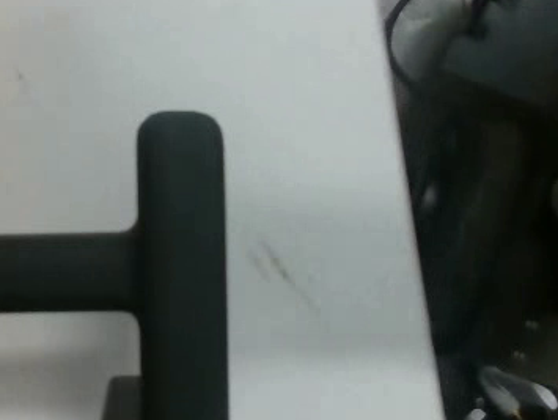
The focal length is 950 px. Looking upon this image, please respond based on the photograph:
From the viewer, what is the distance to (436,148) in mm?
723

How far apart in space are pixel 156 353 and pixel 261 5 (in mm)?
131

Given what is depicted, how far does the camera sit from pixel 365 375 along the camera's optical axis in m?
0.238

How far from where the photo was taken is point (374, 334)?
0.239m

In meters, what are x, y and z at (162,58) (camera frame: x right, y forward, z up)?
(-0.029, 0.236, 0.038)

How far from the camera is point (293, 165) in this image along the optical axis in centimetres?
23.8

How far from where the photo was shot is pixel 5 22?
0.232m

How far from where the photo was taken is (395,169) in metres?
0.241

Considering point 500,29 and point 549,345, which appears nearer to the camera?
point 549,345

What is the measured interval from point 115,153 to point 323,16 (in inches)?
2.44

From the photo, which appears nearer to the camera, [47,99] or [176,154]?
[176,154]

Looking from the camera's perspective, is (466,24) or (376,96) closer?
(376,96)

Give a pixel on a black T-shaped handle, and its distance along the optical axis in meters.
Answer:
(179, 263), 0.132 meters

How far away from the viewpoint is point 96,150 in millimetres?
234

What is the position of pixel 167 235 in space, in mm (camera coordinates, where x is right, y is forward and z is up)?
(-16, 133, -4)

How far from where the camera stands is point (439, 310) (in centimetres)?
67.3

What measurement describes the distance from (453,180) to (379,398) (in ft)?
1.552

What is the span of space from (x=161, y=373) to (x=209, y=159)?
0.102 feet
